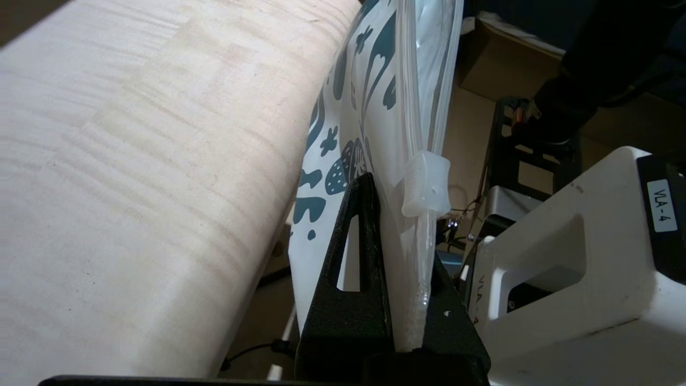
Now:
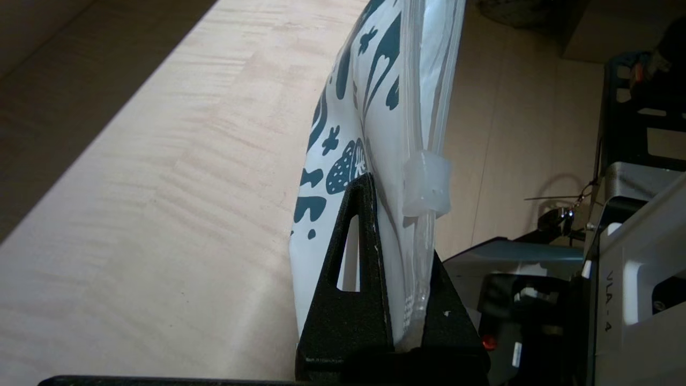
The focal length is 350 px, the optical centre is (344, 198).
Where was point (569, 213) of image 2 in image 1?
[454, 224]
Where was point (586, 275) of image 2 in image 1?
[463, 278]
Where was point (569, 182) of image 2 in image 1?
[453, 196]
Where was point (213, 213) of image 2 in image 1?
[131, 187]
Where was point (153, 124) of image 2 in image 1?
[54, 72]
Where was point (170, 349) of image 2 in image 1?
[68, 336]
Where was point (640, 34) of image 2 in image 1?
[518, 81]
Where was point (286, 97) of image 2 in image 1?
[224, 75]
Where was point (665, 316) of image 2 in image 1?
[518, 313]
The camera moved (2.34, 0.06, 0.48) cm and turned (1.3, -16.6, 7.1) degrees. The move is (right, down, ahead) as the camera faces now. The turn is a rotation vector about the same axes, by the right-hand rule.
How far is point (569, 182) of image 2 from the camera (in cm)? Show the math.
Match in image 1: (453, 196)
Lens distortion: small
With the camera's turn undone = (453, 196) rotated by (-1.3, 16.6, -7.1) degrees = (578, 182)
Disparity in x = 578 - 569 = 9 px, too small to triangulate
Depth by eye ~ 105.9 cm
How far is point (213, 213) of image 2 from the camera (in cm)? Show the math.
Match in image 1: (131, 187)
Lens distortion: small
With the camera's turn undone = (131, 187) rotated by (-1.3, 16.6, -7.1) degrees = (252, 213)
Disparity in x = 252 - 213 = 39 px
Pixels from centre = 252 - 344 = -92 px
Depth = (focal length * move right - pixels from centre * move ahead) / disparity = (350 * 2.34 - (-92) * 0.48) / 39 = (819 - (-44.16)) / 39 = 863.16 / 39 = 22.1 cm
